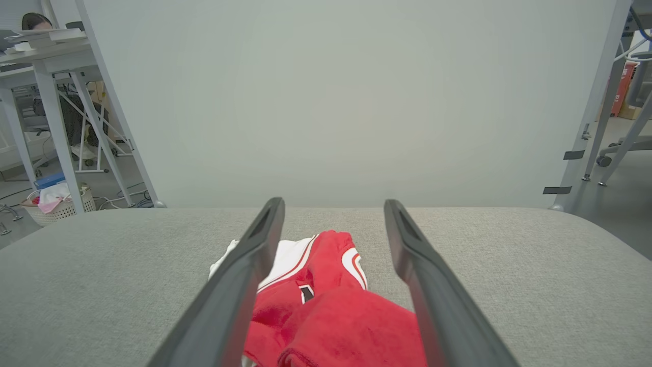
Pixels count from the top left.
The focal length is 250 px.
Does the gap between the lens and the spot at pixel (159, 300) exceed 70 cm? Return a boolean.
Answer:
false
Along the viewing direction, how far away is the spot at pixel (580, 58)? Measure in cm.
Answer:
47.8 cm
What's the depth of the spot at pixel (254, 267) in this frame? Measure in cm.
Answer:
7.8 cm
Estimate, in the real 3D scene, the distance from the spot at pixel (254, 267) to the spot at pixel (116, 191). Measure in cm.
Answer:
203.1 cm
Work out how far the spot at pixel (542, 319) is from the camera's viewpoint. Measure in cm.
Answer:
22.7 cm
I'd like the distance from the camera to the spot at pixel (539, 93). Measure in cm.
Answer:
52.0 cm
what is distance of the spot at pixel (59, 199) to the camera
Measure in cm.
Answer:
118.2 cm
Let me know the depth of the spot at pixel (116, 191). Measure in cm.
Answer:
160.3 cm
